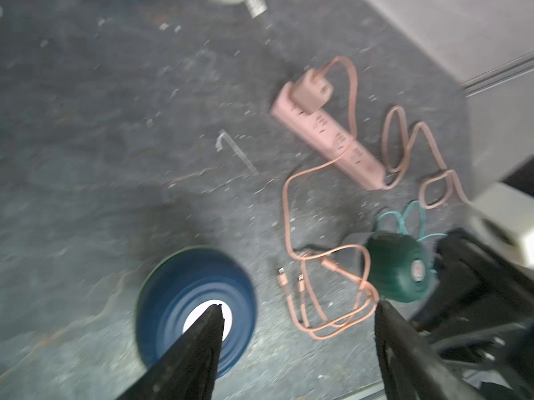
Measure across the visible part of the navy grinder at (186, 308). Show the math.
Actual span: about 8.4 cm
Endpoints: (136, 302), (257, 317)
Span in pixels = sqrt((257 - 136)^2 + (317 - 302)^2) = 122 px
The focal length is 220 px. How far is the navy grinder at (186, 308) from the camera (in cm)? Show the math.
Depth = focal length * actual span / span in pixels = 220 * 8.4 / 122 = 15.1 cm
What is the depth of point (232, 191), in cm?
28.5
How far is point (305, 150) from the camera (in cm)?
35.3
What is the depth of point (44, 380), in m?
0.185
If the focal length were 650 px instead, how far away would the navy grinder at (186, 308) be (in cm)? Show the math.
Depth = focal length * actual span / span in pixels = 650 * 8.4 / 122 = 44.8 cm
